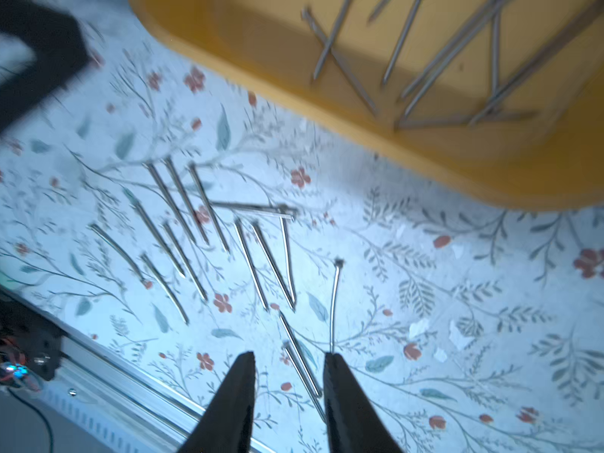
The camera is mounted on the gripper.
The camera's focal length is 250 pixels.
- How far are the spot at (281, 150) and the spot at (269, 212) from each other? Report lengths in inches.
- approx. 1.8in
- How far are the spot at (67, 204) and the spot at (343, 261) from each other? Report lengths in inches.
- approx. 10.8in
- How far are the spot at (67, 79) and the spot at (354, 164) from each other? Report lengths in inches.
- approx. 5.8in
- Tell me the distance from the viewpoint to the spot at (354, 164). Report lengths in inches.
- approx. 6.9in
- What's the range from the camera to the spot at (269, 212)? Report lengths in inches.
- approx. 7.8in
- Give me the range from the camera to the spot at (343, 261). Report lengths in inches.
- approx. 7.6in
